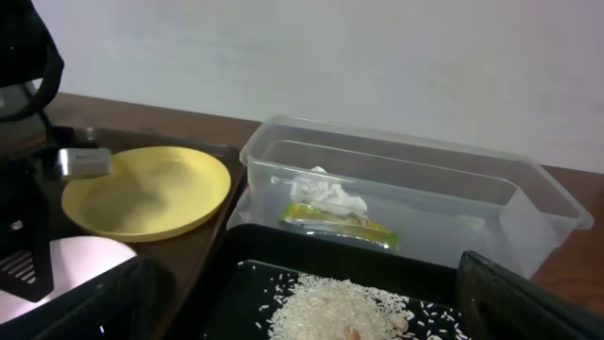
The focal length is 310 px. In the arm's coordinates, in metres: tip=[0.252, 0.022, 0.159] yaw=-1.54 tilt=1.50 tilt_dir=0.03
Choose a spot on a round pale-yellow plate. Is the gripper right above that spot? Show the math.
Round pale-yellow plate: pixel (142, 204)
Going straight down, the gripper lands: below the image
Offset right in the image ≈ -0.177 m
Offset up in the image ≈ 0.228 m
Image right, in the arm's axes = (cos(yaw), sin(yaw)) = (cos(-1.54), sin(-1.54)) = (0.031, -1.000)
Image up, in the arm's axes = (-sin(yaw), cos(yaw)) = (1.000, 0.031)
Move = offset right × image right + offset up × image up = -0.177 × (0.031, -1.000) + 0.228 × (1.000, 0.031) = (0.223, 0.184) m
Goal = tip + move = (0.252, 0.022) + (0.223, 0.184) = (0.475, 0.206) m
Length of the move = √(0.223² + 0.184²) = 0.289 m
Lined up (within 0.02 m)? 0.289 ≥ 0.02, so no
